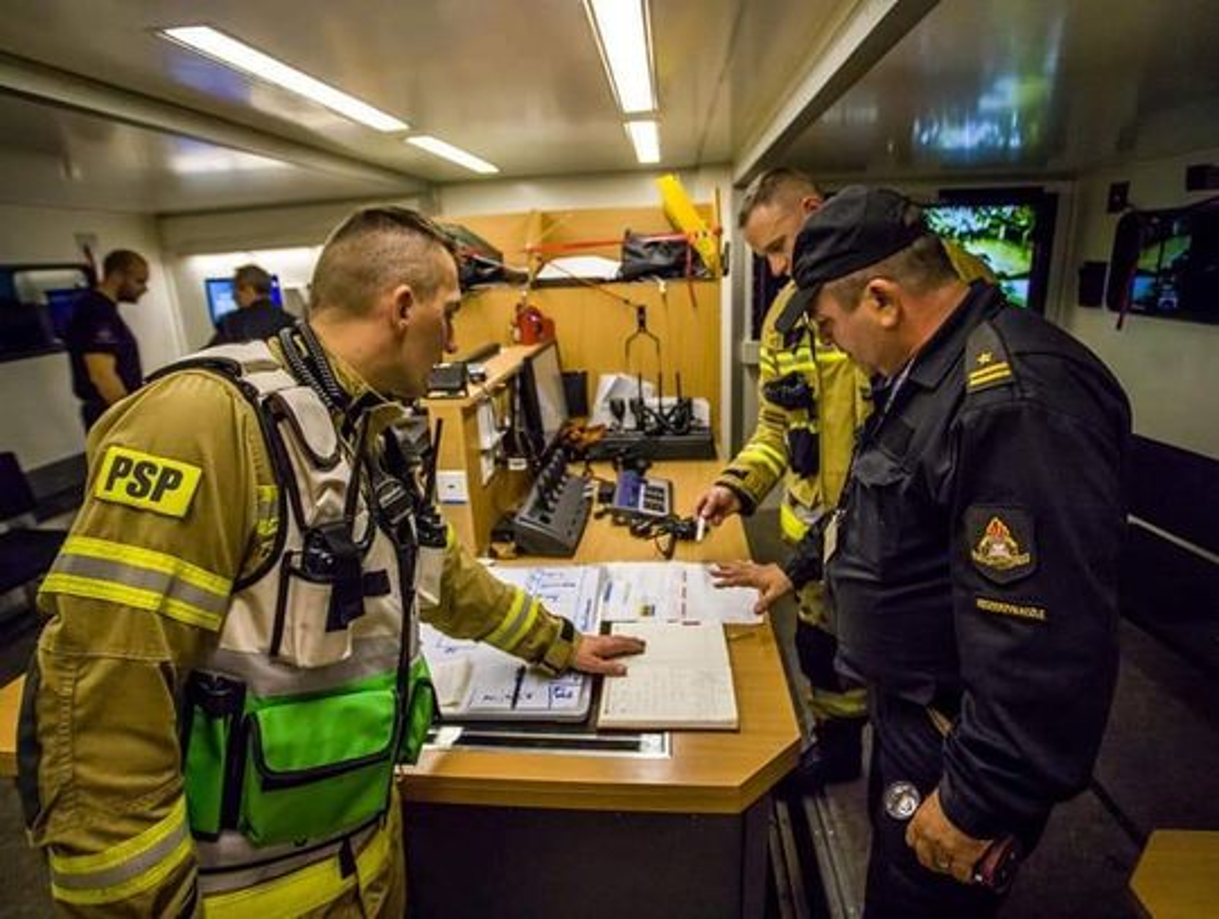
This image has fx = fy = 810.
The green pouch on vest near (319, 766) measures 0.8 ft across.
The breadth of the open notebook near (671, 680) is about 0.7 ft.
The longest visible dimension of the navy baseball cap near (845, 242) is 0.9 ft.
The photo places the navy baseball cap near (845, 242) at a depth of 3.8 ft.
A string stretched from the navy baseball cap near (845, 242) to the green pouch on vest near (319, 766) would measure 3.2 ft.
